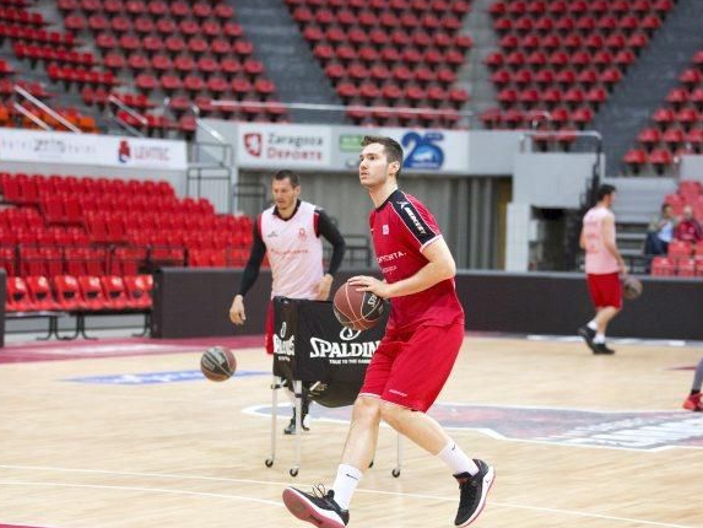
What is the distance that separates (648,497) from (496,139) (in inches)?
1004

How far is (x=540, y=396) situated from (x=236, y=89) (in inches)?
838

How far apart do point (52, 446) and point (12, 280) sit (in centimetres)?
1092

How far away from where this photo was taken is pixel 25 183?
2632cm

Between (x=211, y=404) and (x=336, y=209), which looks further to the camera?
(x=336, y=209)

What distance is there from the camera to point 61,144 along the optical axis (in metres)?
28.2

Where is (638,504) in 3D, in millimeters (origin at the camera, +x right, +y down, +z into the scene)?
(1693, 1415, 8964)

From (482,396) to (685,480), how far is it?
5376 mm

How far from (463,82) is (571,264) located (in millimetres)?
8646

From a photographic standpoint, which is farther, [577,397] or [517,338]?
[517,338]

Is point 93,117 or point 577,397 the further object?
point 93,117

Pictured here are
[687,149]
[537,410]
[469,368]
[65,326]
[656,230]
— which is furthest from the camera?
[687,149]

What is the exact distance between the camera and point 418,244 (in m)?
7.89

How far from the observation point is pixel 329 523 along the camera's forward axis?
7677mm

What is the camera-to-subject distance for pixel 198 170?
30.6 metres

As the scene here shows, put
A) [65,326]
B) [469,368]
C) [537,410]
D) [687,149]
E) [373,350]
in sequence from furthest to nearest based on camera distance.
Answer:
[687,149], [65,326], [469,368], [537,410], [373,350]

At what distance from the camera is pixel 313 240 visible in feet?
37.6

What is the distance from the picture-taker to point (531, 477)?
10.0m

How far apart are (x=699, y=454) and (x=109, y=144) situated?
64.2 ft

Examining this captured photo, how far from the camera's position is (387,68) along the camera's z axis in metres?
37.6

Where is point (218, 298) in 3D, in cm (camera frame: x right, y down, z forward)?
(-196, 52, 2268)

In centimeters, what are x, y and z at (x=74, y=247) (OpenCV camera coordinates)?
(-431, -26, 2393)

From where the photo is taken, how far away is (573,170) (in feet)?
108
